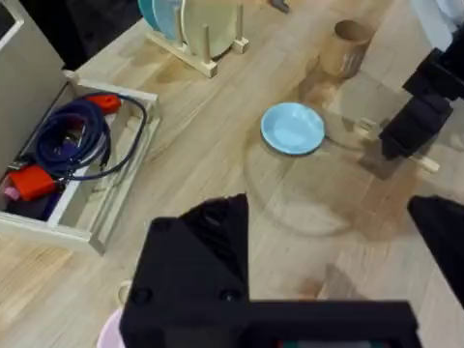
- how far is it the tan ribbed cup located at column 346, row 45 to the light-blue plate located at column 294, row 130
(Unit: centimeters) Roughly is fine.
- 13 cm
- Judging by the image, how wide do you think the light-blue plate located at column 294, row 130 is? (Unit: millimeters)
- 80 mm
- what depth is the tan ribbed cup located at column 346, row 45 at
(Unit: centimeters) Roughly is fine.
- 45 cm
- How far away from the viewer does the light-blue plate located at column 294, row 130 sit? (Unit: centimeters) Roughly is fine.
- 44 cm
